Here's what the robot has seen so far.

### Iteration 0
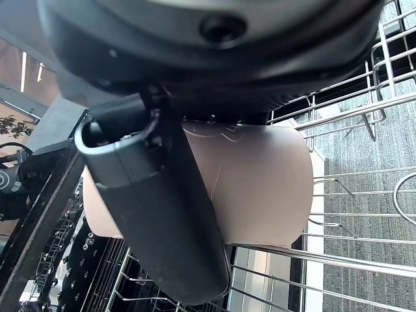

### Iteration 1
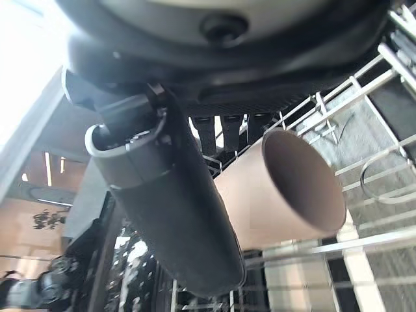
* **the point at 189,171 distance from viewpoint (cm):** 6
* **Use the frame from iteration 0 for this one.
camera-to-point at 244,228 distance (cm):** 9
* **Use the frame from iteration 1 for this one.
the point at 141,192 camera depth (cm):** 6
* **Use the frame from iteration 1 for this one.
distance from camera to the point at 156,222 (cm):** 7
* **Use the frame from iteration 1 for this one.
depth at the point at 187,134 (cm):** 6
